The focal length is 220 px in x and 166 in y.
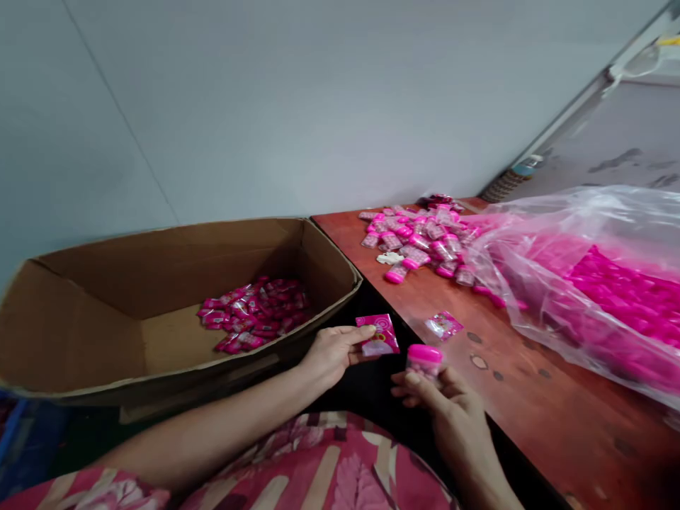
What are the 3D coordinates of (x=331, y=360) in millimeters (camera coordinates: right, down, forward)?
(-11, 171, 271)

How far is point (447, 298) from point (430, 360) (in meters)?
0.24

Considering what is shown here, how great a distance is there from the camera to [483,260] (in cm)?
49.5

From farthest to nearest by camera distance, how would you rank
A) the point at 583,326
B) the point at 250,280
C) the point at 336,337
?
1. the point at 250,280
2. the point at 583,326
3. the point at 336,337

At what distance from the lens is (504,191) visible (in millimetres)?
932

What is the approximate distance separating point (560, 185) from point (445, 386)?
107.3cm

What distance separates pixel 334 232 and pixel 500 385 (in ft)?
1.65

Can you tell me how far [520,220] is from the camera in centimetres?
54.0

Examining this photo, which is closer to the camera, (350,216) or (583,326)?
(583,326)

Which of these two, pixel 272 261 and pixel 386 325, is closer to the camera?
pixel 386 325

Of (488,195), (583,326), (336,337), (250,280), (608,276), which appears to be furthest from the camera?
(488,195)

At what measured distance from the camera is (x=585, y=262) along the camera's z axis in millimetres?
502

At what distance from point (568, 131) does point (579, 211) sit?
0.63 m

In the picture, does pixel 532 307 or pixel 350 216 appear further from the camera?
pixel 350 216

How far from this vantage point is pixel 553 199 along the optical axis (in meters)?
0.52

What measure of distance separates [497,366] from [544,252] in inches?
12.46

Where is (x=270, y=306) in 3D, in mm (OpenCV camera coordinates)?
(-241, 236, 754)

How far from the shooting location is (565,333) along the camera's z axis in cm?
42.8

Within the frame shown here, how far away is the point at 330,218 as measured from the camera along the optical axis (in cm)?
63.9

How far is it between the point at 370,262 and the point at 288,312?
411 mm

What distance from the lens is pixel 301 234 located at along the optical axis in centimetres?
65.2

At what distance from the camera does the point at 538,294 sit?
43.4 centimetres

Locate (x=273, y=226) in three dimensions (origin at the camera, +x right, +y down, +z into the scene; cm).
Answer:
(-18.2, -10.4, 59.0)
